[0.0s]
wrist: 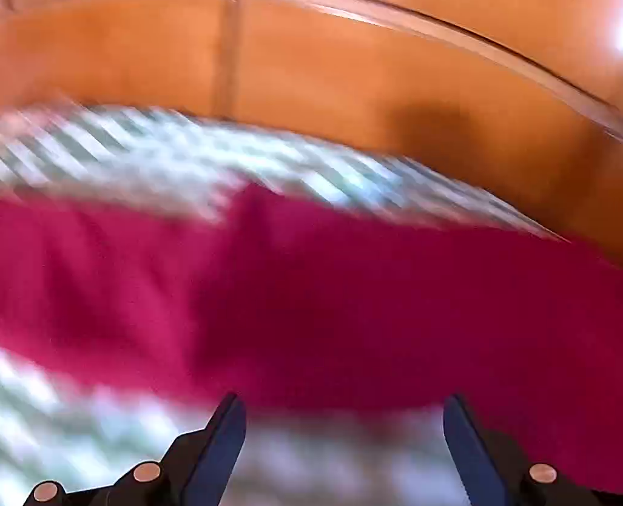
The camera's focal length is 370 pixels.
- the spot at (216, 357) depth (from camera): 16.4 cm
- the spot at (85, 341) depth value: 15.5 cm
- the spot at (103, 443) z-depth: 13.2 cm
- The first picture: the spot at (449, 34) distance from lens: 29.5 cm
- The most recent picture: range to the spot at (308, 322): 18.5 cm
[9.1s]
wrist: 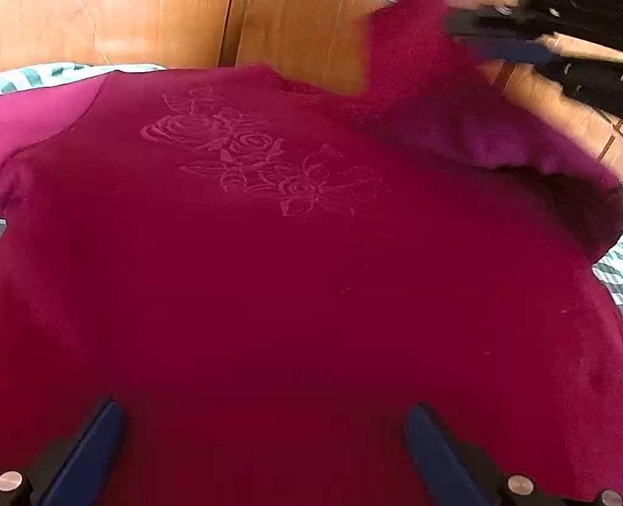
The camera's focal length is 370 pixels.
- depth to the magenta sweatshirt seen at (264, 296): 13.0 cm
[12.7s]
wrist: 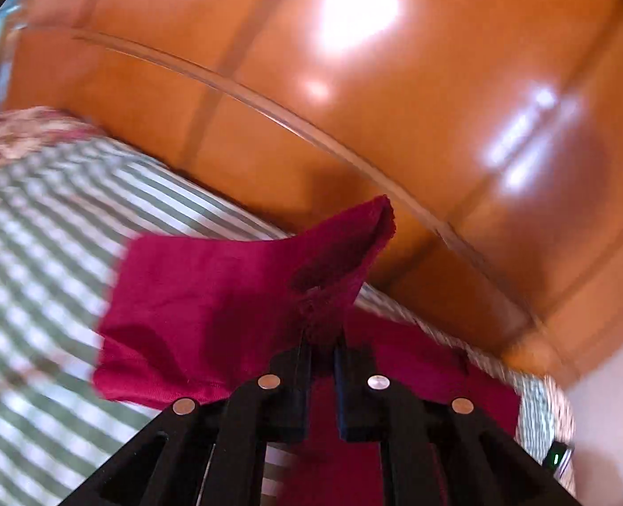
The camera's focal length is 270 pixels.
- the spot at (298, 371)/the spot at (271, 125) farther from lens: the spot at (271, 125)
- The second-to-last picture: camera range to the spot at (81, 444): 6.5 cm
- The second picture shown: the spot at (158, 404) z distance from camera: 9.4 cm
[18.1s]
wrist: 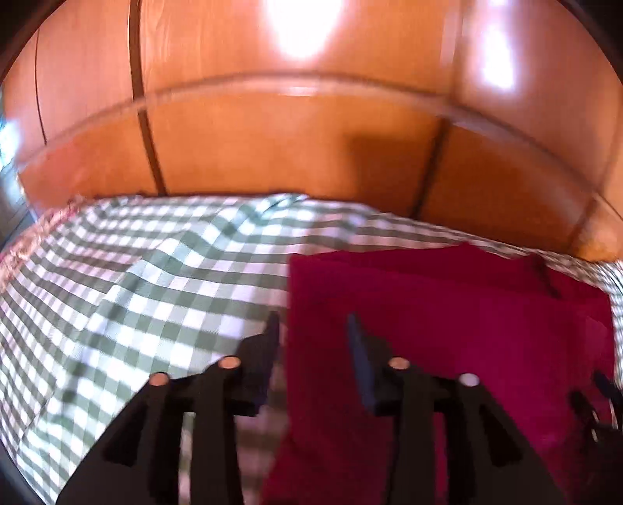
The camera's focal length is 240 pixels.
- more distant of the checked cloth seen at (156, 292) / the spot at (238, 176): the spot at (238, 176)
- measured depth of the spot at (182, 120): 23.9 cm
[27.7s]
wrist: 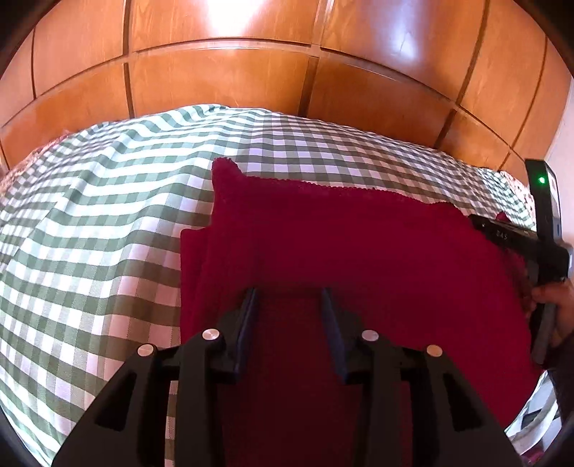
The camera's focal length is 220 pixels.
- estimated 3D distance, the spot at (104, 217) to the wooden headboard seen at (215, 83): 34.5 cm
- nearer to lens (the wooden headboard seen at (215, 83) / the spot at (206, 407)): the spot at (206, 407)
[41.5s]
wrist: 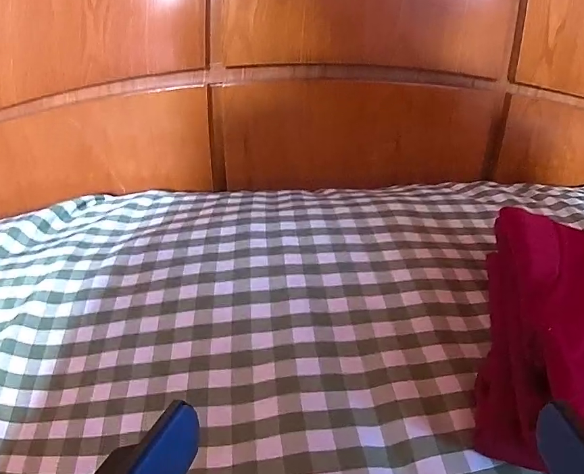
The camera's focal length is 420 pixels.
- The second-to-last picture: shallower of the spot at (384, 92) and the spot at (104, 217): the spot at (104, 217)
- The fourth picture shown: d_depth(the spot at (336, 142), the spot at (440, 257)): 4.2 cm
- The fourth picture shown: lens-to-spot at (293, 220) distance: 24.6 cm
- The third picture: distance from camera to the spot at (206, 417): 6.5 cm
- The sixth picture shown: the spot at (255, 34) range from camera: 45.7 cm
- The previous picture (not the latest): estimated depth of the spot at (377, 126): 43.3 cm
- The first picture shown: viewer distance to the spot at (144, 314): 17.0 cm
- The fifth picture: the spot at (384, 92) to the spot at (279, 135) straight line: 30.2 cm
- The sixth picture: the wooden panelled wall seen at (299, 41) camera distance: 46.5 cm
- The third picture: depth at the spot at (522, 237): 38.0 cm
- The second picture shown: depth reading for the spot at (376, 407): 11.2 cm
